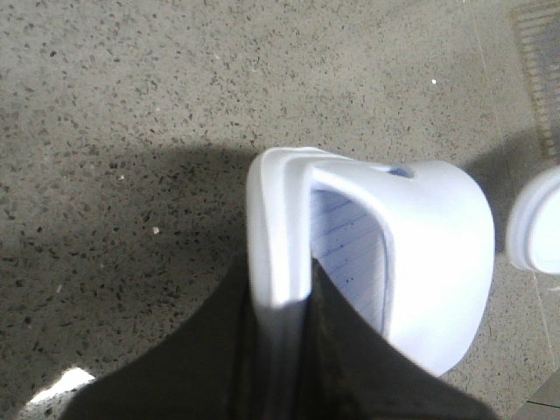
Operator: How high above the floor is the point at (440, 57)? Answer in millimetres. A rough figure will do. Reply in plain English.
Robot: Its height is 0 mm.
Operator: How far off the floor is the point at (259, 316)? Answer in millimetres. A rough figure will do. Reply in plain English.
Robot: It's 99 mm up.
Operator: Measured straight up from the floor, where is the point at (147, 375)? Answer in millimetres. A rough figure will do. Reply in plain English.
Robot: It's 119 mm up.
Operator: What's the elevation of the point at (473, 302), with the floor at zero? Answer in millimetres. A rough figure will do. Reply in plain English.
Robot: It's 87 mm up.
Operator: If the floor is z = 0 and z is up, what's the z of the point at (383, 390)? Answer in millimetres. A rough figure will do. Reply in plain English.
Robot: Its height is 140 mm.
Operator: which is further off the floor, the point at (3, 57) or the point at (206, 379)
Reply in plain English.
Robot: It's the point at (206, 379).
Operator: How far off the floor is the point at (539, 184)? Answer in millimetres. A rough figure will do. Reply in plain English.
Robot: It's 61 mm up.
